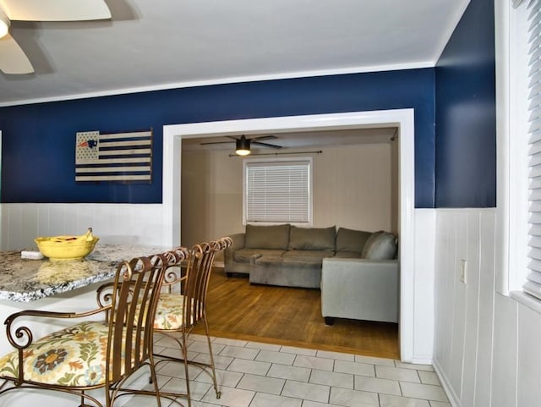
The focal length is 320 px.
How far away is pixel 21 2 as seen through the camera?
141 cm

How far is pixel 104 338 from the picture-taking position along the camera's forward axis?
4.15 feet

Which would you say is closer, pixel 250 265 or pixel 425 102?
pixel 425 102

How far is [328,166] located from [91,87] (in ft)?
12.8

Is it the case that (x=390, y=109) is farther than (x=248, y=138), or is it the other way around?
(x=248, y=138)

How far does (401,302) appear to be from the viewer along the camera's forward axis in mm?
2455

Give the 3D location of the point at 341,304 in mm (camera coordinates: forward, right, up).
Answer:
(3238, 708, -1010)

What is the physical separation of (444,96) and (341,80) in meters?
0.79

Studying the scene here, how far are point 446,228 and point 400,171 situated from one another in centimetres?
59

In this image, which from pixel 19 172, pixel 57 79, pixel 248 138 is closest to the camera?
pixel 57 79

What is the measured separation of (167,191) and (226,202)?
337cm

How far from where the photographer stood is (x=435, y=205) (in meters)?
2.36

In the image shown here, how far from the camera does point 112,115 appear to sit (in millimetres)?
3195

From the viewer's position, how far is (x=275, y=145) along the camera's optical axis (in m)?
5.61

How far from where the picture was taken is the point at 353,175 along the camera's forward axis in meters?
5.67

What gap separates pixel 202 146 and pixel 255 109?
11.2 feet

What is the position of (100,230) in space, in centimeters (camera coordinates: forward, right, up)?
(316, -167, -26)

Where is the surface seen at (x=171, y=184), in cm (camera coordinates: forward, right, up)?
(297, -92, 18)

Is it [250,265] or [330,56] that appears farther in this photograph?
[250,265]

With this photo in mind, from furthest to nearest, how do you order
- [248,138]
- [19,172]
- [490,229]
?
[248,138] > [19,172] > [490,229]

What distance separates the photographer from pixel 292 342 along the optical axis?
9.25ft

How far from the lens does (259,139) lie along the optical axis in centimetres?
448

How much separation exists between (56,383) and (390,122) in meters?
2.50
